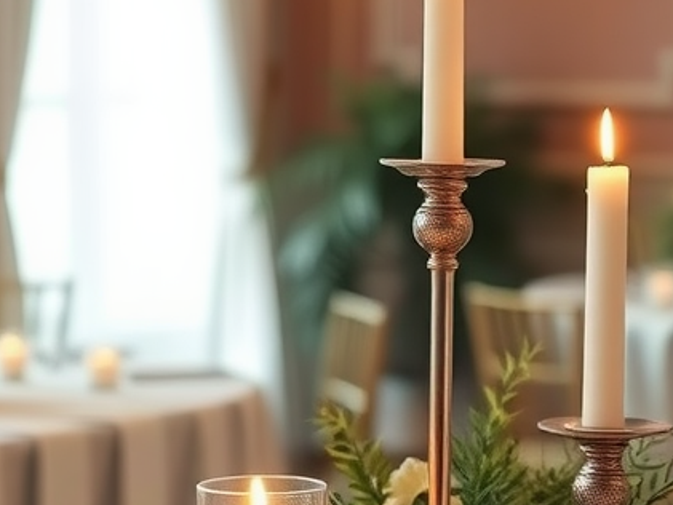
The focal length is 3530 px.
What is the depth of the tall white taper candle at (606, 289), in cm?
224.5
